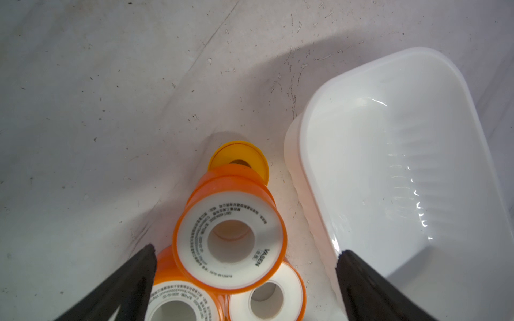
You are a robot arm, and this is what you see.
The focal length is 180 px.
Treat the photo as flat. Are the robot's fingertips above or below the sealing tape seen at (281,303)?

above

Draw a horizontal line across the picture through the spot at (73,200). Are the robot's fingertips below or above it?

below

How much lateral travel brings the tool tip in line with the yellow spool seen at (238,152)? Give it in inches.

left by 0.5 inches

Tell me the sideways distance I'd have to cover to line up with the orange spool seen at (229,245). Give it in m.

left by 0.017 meters

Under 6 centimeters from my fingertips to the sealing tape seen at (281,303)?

no

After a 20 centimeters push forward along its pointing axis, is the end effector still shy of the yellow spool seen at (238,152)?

no

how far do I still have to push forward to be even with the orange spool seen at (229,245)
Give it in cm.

approximately 2.4 centimeters

